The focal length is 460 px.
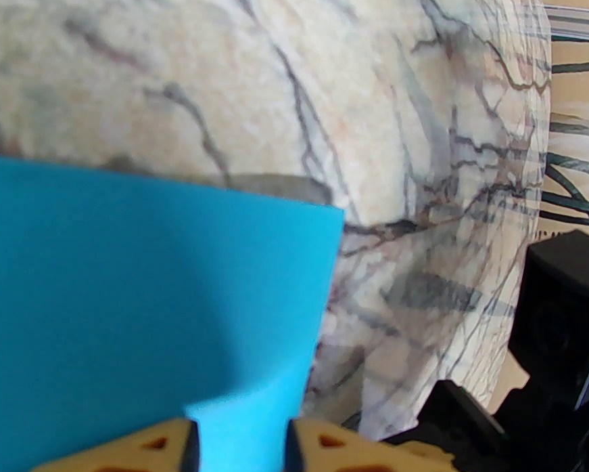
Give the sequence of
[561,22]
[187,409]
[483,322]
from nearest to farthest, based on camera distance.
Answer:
[187,409] < [483,322] < [561,22]

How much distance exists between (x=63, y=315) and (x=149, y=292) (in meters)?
0.017

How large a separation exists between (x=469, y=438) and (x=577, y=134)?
0.557 m

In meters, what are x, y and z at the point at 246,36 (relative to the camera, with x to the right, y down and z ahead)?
(-0.009, -0.039, 0.083)

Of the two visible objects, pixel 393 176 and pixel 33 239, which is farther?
pixel 393 176

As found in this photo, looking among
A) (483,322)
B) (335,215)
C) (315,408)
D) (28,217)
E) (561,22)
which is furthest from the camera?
(561,22)

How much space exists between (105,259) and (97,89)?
0.089 feet

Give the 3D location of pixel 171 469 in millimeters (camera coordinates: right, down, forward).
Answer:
(-20, 40, 67)

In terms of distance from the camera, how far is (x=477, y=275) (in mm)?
281

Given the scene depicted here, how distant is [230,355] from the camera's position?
0.096 m

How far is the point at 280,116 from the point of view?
0.096 metres

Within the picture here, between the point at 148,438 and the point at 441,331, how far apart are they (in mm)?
194

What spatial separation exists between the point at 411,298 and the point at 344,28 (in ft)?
0.376

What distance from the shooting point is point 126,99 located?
66 mm

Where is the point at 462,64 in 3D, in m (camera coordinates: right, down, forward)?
(0.079, -0.076, 0.186)

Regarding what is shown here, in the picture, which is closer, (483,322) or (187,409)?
(187,409)

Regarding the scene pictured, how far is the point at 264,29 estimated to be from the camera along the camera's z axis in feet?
0.283

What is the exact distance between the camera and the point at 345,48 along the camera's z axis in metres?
0.110

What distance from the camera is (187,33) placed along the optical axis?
0.072m

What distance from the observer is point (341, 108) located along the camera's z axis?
0.114m

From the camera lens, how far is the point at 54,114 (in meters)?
0.057

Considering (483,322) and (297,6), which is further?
(483,322)

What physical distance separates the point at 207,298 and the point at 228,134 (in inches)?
1.27
